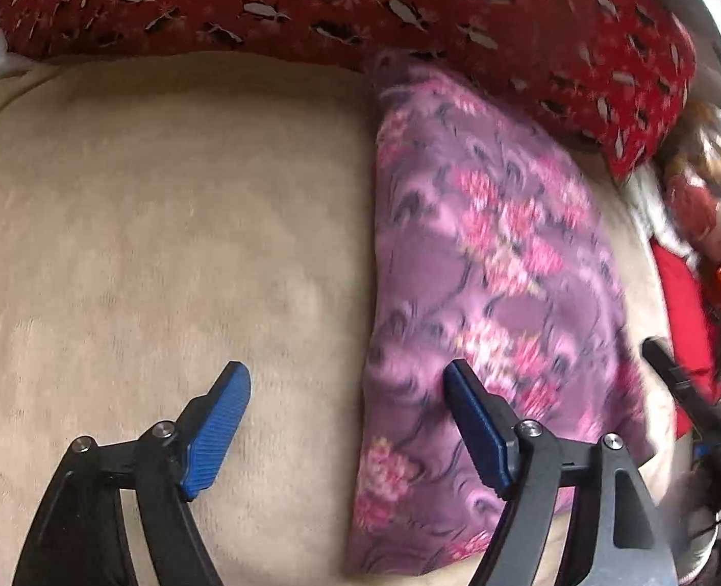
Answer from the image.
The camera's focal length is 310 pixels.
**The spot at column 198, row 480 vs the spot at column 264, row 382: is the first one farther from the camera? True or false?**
False.

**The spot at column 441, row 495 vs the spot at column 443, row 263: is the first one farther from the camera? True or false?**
False.

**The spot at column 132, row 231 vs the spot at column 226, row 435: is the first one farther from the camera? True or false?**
True.

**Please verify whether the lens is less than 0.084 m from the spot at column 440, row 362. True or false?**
False.

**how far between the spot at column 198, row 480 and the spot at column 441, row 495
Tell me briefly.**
Straight line: 0.086 m.

